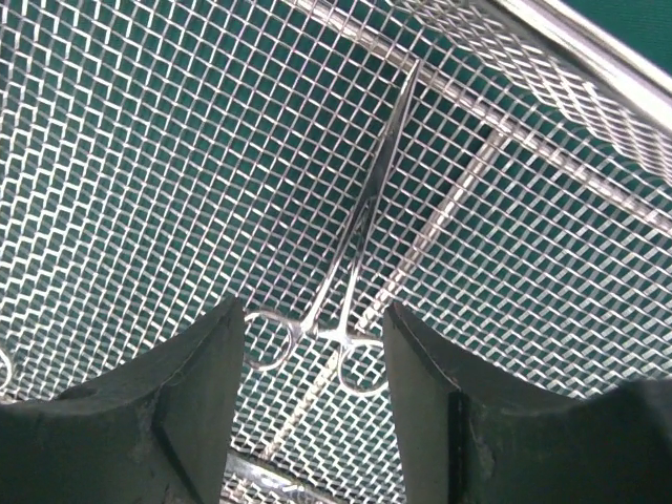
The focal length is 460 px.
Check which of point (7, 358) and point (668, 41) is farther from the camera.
Point (7, 358), by depth.
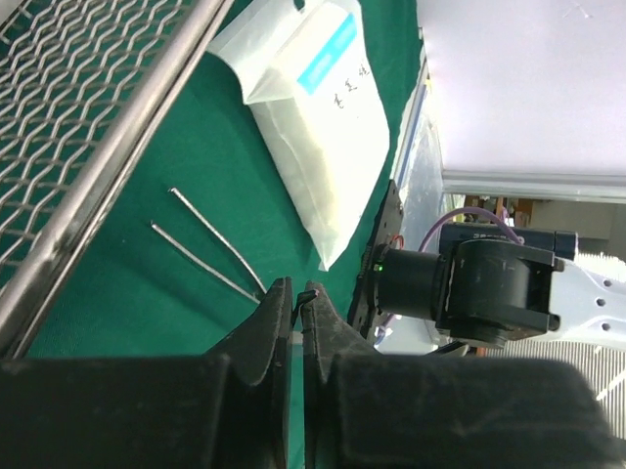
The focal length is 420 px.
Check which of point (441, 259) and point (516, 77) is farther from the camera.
Point (516, 77), by depth.
